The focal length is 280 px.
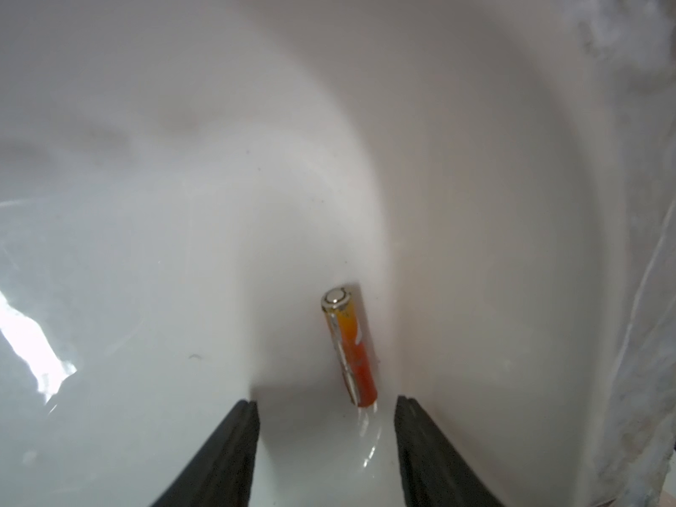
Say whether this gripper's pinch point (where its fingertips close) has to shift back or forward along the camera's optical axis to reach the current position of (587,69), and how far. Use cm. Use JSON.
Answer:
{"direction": "forward", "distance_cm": 1.9}

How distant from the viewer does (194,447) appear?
96 millimetres

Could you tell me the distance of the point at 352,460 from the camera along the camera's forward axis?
0.125 m

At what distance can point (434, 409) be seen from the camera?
0.135 metres

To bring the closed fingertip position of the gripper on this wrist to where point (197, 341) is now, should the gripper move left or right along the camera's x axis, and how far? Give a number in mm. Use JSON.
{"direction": "left", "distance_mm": 41}

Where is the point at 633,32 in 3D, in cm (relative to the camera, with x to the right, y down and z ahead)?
(11.7, -8.2, 11.7)

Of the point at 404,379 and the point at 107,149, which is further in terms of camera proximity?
the point at 404,379

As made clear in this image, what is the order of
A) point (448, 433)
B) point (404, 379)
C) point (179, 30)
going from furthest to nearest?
point (448, 433), point (404, 379), point (179, 30)

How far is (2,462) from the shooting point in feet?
0.247

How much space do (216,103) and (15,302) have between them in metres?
0.068

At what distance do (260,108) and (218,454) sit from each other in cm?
8.3

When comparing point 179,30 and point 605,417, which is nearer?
point 179,30

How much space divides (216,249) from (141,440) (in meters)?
0.063

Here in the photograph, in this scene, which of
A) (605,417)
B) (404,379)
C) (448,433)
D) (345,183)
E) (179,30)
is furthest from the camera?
(605,417)

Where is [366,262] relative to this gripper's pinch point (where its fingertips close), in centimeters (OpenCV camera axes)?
(1.3, -4.7, 0.4)

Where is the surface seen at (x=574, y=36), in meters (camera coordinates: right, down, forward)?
(0.087, -0.075, 0.108)

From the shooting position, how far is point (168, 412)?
8.9 cm

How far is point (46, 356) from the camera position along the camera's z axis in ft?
0.239

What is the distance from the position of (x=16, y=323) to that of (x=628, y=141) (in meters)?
0.231

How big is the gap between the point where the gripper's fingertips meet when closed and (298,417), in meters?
0.020

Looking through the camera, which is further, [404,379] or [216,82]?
[404,379]

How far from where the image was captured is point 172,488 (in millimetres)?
59

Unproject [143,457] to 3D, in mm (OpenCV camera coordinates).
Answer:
(-63, 61, 90)

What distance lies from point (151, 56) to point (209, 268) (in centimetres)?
5.1

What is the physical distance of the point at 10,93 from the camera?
0.192 feet

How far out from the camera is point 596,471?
0.717 feet
